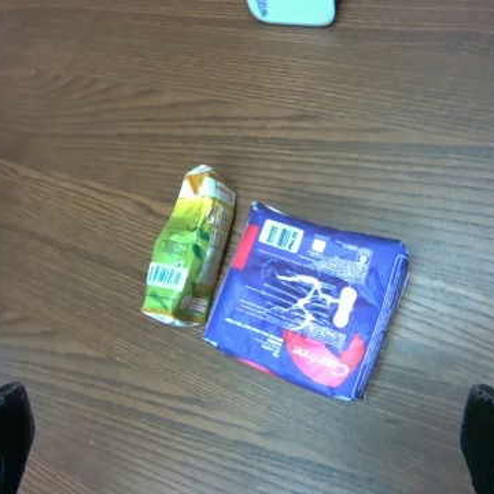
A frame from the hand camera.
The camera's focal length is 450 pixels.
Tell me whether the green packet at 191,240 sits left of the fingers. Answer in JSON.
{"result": true}
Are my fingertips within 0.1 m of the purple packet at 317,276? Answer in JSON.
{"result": false}
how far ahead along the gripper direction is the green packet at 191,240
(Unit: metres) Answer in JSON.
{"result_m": 0.274}
